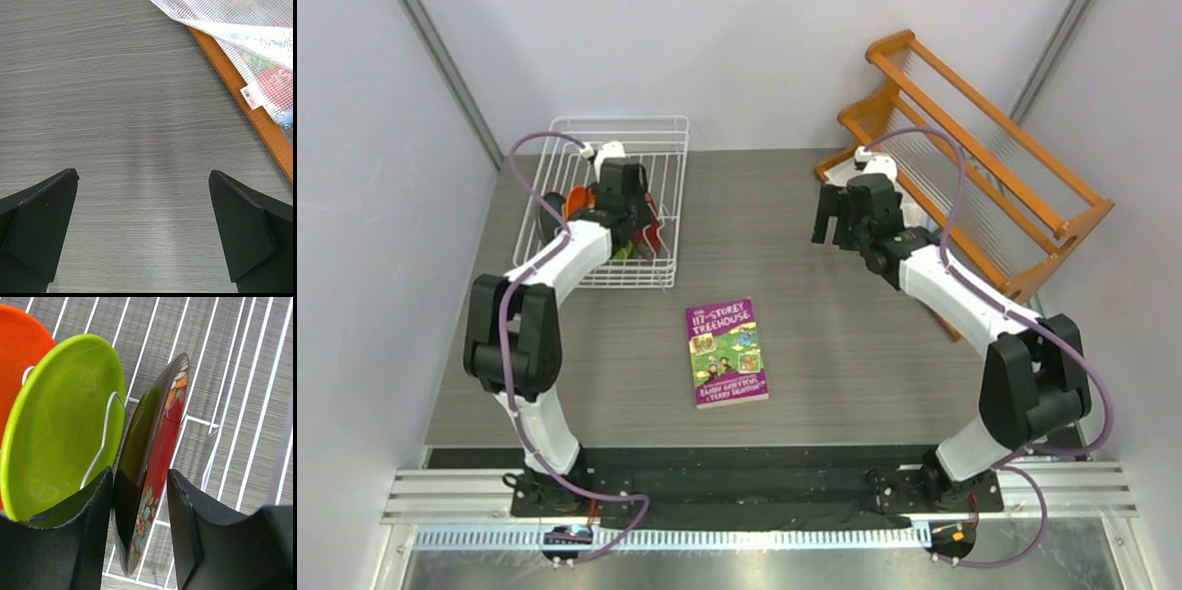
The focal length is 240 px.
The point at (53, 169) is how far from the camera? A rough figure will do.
The camera is separated from the point at (53, 169) by 316 millimetres.

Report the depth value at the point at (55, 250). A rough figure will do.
The point at (55, 250) lies at roughly 116 millimetres from the camera.

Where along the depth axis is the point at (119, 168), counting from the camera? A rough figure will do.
The camera is separated from the point at (119, 168) by 304 millimetres.

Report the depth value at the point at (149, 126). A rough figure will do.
In camera coordinates, the point at (149, 126) has a depth of 302 millimetres.

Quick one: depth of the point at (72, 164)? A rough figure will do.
The point at (72, 164) is at a depth of 313 millimetres.

